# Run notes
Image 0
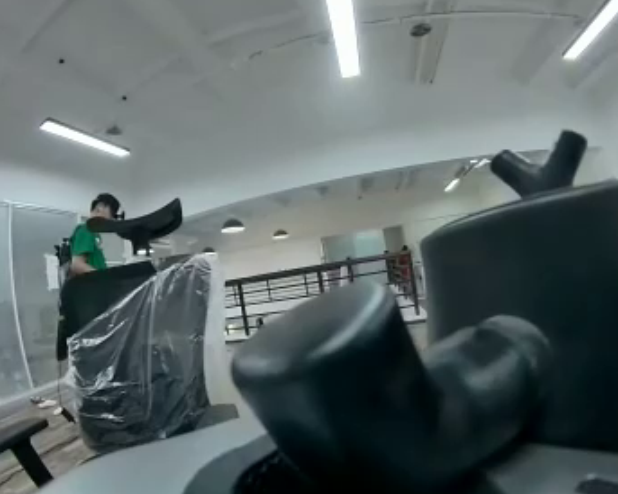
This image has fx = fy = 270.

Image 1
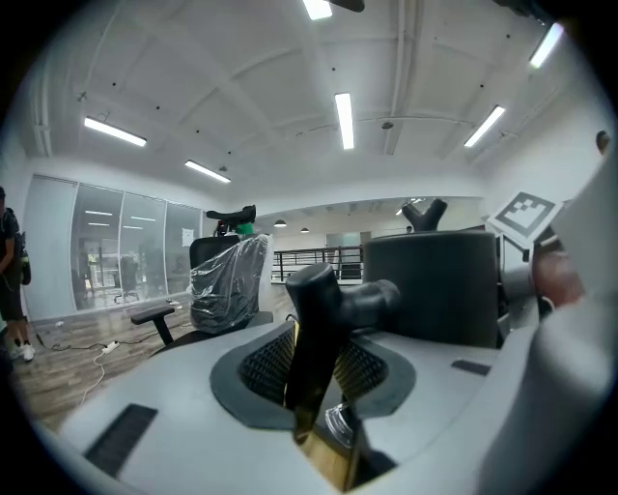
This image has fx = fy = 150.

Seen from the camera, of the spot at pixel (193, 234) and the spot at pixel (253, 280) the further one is the spot at pixel (193, 234).
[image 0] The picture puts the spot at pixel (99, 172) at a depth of 13 ft.
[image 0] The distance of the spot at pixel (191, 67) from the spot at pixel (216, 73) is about 1 ft.
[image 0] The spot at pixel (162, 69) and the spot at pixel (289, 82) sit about 6 ft from each other.
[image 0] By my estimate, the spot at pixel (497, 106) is 10 ft from the camera.
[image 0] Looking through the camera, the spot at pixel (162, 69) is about 10 ft away.
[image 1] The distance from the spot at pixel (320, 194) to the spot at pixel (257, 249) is 11 ft.
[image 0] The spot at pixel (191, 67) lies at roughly 10 ft from the camera.
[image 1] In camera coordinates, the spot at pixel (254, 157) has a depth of 12 ft.
